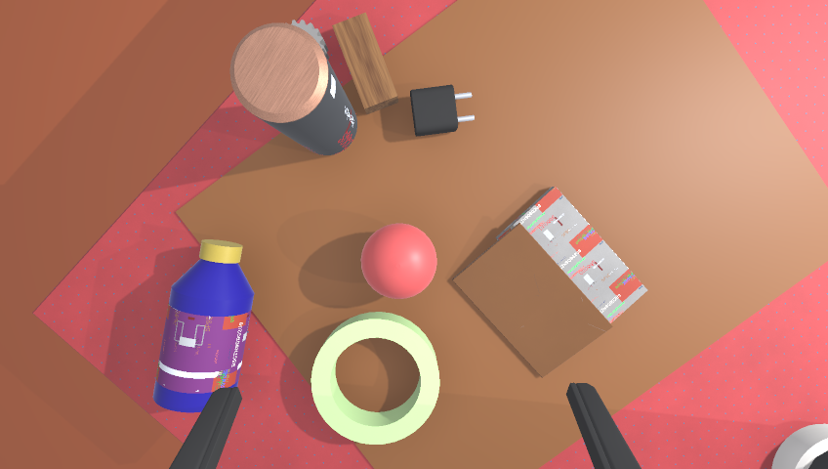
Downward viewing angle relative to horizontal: 87 degrees
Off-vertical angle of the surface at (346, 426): 90 degrees
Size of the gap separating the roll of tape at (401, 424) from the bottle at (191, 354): 58 mm
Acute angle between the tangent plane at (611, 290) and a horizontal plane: 0 degrees
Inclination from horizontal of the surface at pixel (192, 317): 2 degrees
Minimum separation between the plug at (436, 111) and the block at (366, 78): 11 mm
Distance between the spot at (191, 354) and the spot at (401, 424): 175 mm
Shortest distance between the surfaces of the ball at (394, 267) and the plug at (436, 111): 75 mm
